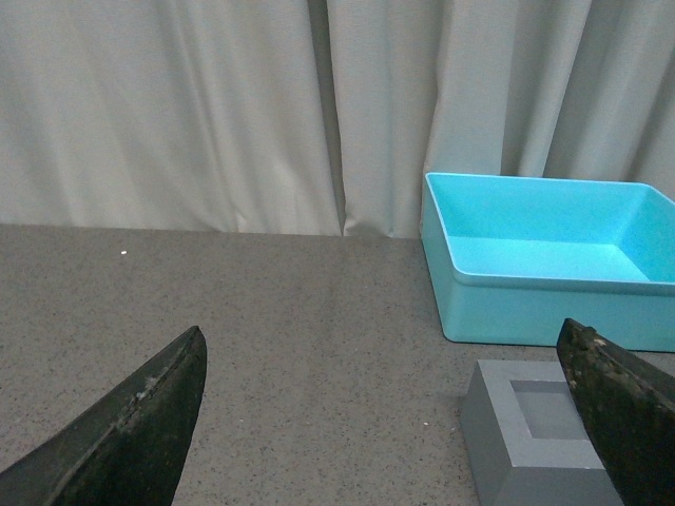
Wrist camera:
**Does the gap between the lens and point 315,33 exceed 8.7 inches? True or false?**
True

**Give the depth of point 484,468 relative to the camera. (in inches)**
Roughly 12.6 inches

**Estimate the camera's range to point 267,267. (in inches)**
Roughly 22.9 inches

**depth of point 456,288
(in inches)**
Roughly 16.6 inches

